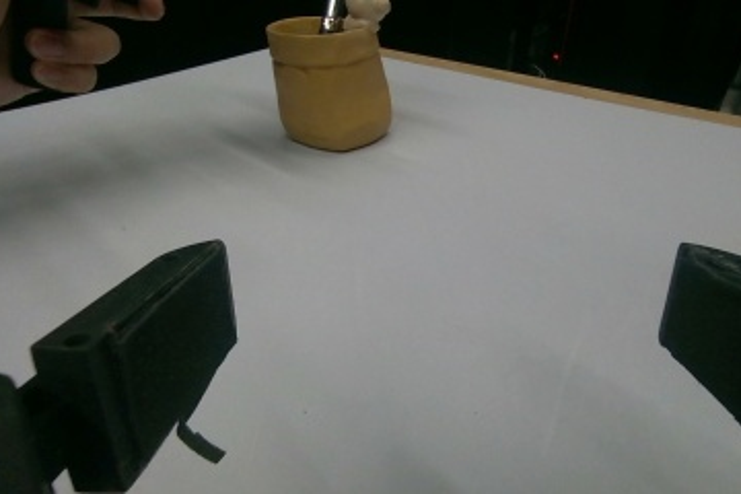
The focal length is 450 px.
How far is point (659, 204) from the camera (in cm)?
25.4
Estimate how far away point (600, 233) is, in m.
0.233
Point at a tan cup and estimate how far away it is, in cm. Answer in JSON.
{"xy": [330, 83], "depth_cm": 29.3}
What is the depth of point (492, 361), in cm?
16.8
